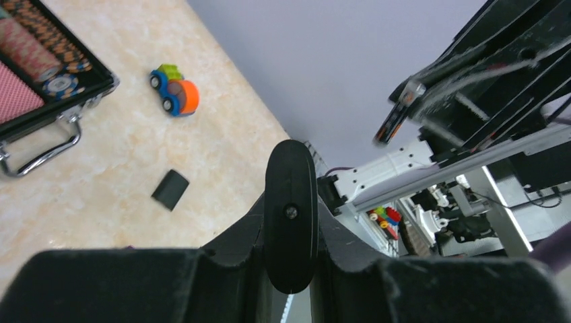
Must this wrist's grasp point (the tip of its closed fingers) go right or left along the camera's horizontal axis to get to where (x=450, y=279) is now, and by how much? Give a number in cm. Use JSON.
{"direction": "right", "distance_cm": 1.9}

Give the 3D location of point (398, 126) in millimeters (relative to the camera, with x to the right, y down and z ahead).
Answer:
(63, -20, 168)

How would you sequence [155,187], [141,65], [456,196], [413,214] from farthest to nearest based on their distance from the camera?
[413,214] > [456,196] > [141,65] > [155,187]

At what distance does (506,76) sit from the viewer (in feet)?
0.61

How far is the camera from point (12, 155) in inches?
12.98

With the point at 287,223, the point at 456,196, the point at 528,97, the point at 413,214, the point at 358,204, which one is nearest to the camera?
the point at 287,223

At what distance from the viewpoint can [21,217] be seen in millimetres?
313

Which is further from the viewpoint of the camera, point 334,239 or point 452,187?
point 452,187

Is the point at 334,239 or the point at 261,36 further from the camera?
the point at 261,36

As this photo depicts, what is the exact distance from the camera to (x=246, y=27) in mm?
818

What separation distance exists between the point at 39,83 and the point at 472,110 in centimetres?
47.5

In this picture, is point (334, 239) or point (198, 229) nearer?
point (334, 239)

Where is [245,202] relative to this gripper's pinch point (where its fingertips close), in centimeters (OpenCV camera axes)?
(-9.3, 6.6, 45.3)

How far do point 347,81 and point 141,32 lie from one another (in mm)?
522

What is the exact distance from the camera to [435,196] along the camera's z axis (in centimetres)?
141.3

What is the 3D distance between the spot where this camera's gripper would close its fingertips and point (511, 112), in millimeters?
160

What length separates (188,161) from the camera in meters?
0.53

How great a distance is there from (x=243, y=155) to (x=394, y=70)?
1.514ft

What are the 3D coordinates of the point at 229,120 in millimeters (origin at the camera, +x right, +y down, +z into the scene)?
(-142, -97, 680)

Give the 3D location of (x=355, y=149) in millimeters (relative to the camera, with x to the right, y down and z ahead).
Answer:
(207, -37, 920)

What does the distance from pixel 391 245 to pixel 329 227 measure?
1.14 metres

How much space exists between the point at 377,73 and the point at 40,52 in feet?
2.32

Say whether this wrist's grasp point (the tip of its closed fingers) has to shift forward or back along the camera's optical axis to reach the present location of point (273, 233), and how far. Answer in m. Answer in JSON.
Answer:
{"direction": "back", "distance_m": 0.070}

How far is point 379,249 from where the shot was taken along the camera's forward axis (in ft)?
3.28

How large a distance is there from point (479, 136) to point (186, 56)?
2.058ft

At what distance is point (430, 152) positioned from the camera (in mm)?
555

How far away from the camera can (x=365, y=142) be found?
900mm
